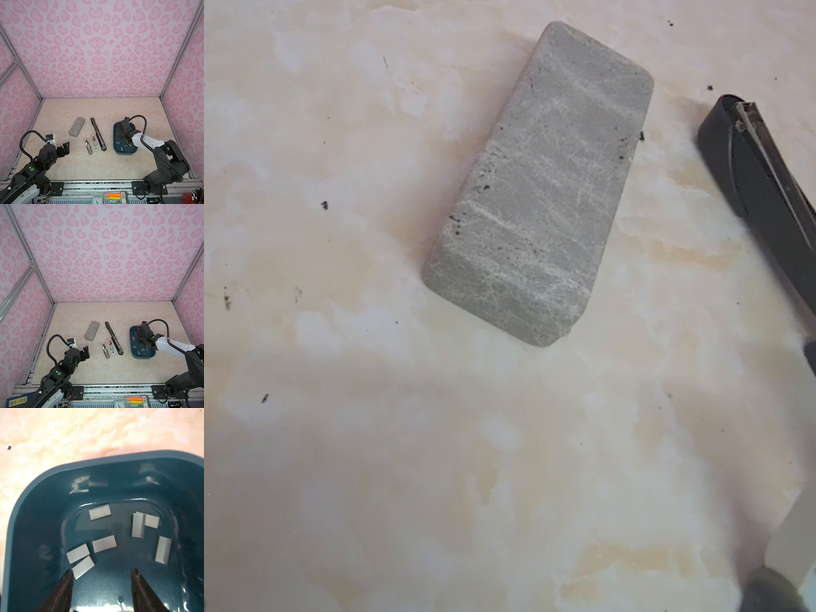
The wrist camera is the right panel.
(1) What gripper opening do I need for the grey speckled block at pixel (542, 188)? A rough figure will do. Tell me briefly.
Solution: 6 cm, roughly.
(2) How far away from the viewer does the grey speckled block at pixel (542, 188) sit? A rough figure will do. Tell me briefly.
Solution: 24 cm, roughly.
